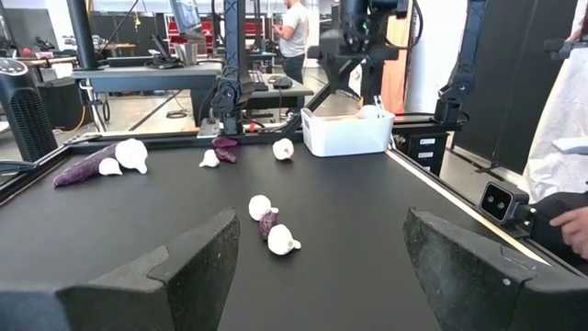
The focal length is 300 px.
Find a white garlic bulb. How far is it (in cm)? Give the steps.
Position in the image: (282, 243)
Edge pixels: (270, 230), (289, 251)
Apparent size = sqrt((289 - 270)^2 + (251 - 230)^2) = 28 px
Actual size: about 3.4 cm
Distance = focal length * actual size / apparent size = 300 * 3.4 / 28 = 36.4 cm
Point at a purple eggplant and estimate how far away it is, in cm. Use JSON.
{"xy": [83, 170], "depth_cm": 54.4}
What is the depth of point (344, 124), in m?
0.626
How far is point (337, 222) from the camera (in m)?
0.421
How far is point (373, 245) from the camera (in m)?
0.373
